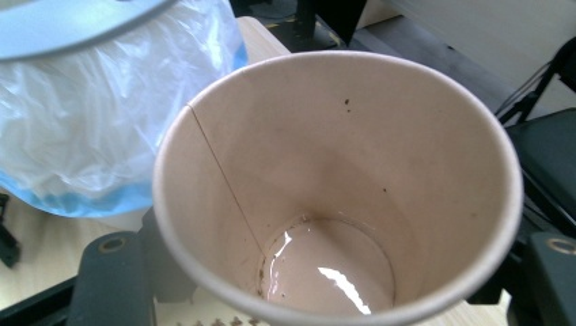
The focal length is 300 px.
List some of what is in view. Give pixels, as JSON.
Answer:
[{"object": "cup", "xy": [340, 169]}]

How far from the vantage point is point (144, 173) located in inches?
7.89

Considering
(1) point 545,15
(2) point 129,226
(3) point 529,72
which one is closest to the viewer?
(2) point 129,226

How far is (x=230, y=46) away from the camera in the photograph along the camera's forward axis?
0.24m

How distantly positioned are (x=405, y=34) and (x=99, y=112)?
2.04 meters

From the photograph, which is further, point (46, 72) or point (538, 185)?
point (538, 185)

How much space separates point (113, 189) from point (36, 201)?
0.06 meters

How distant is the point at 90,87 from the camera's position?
15.5 cm

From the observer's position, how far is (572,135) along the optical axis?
0.83m

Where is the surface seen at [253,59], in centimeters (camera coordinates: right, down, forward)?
(-6.2, -18.9, 53.9)

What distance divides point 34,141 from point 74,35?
2.67 inches

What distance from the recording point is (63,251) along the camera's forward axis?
315mm

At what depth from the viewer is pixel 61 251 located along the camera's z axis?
0.32 metres

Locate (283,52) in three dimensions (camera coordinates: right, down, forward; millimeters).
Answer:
(-8, -209, 559)

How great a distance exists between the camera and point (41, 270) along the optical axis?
0.30m

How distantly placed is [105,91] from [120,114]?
1.5cm

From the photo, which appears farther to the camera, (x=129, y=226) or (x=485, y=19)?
(x=485, y=19)

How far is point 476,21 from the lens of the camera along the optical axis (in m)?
1.28
